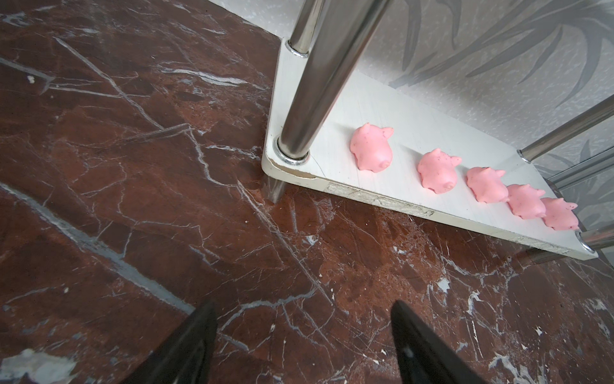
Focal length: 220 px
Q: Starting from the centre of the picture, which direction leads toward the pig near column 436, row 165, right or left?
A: right
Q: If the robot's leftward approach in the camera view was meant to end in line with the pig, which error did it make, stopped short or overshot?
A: overshot
